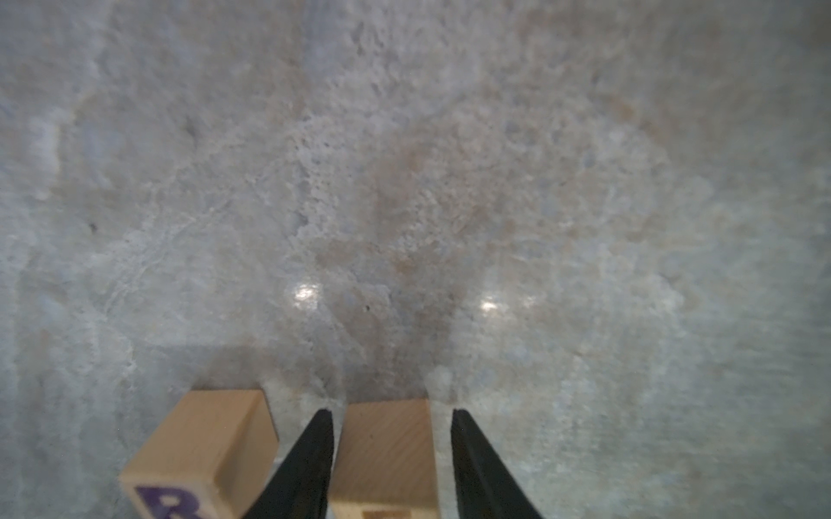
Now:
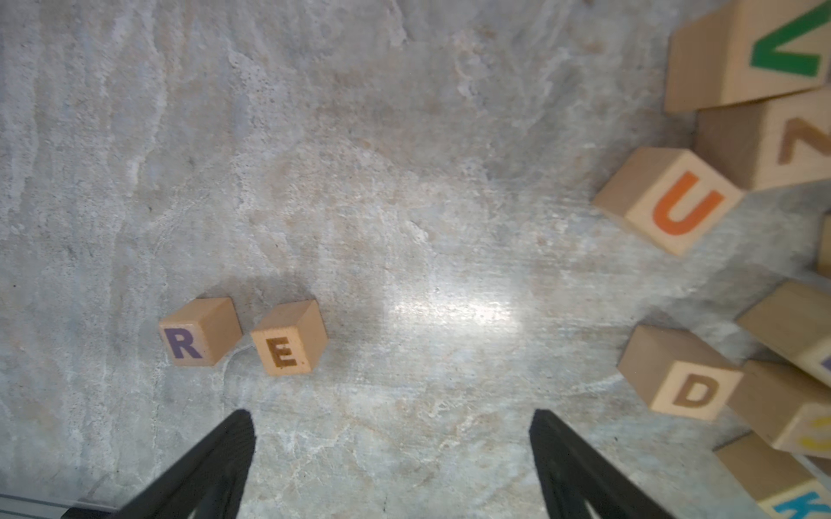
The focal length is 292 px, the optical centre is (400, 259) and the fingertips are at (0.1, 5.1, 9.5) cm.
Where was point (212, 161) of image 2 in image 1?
[243, 130]
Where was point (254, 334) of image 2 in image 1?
[339, 504]
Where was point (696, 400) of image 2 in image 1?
out of view
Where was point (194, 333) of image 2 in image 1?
[203, 495]
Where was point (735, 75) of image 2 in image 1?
out of view
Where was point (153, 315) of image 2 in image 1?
[108, 410]
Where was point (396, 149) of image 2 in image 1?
[688, 128]
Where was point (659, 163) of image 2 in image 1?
out of view
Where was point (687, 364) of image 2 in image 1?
out of view
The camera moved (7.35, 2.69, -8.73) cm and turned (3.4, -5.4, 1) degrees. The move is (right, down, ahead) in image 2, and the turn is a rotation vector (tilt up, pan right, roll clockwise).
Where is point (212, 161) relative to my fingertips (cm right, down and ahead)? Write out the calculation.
In image 1: (243, 130)
Lens distortion: small
Without the rotation = (243, 130) rotated by (-3.4, 5.4, -1) degrees = (278, 158)
Parallax in x = 278 − 212 = 66 px
Pixels from centre = 278 − 400 = -122 px
Depth = (focal length × move right − pixels from centre × move ahead) ÷ parallax = (292 × 7.35 − (-122) × (-8.73)) ÷ 66 = (2146.2 − 1065.06) ÷ 66 = 1081.14 ÷ 66 = 16.4 cm
Right of the camera ≈ -10.5 cm
Down from the camera ≈ -5.1 cm
From the fingertips = (right, down, depth) − fingertips = (-10.5, -5.1, 16.4) − (0.1, 5.1, 9.5) = (-10.6, -10.2, 6.9) cm
Between the fingers? no
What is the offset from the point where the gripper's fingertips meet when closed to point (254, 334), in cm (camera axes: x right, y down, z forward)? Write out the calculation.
In image 1: (339, 504)
Lens distortion: small
Without the rotation = (339, 504) rotated by (-3.4, 5.4, -1) degrees = (369, 532)
Parallax in y = 532 − 334 = 198 px
Pixels from centre = 532 − 259 = 273 px
Depth = (focal length × move down − pixels from centre × move ahead) ÷ parallax = (292 × 2.69 − 273 × (-8.73)) ÷ 198 = (785.48 − (-2383.29)) ÷ 198 = 3168.77 ÷ 198 = 16.0 cm
Right of the camera ≈ -8.0 cm
Down from the camera ≈ 3.8 cm
From the fingertips = (right, down, depth) − fingertips = (-8.0, 3.8, 16.0) − (0.1, 5.1, 9.5) = (-8.1, -1.3, 6.5) cm
Between the fingers? no
